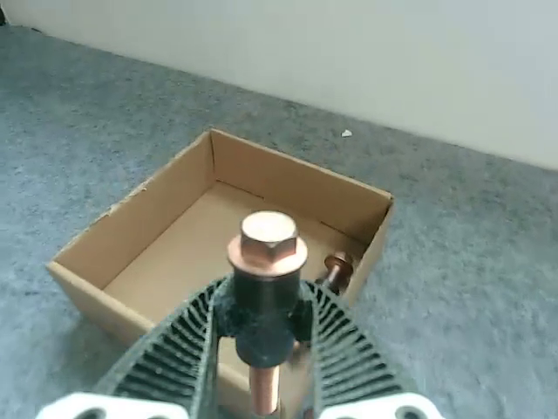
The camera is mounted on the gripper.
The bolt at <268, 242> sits 9 cm from the camera.
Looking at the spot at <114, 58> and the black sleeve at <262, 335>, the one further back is the spot at <114, 58>.
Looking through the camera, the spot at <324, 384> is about 8 cm away.
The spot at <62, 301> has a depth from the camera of 26 cm.
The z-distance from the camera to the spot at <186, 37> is 46 cm.
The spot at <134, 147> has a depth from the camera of 38 cm.
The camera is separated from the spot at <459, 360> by 24 cm.
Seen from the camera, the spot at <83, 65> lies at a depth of 50 cm.
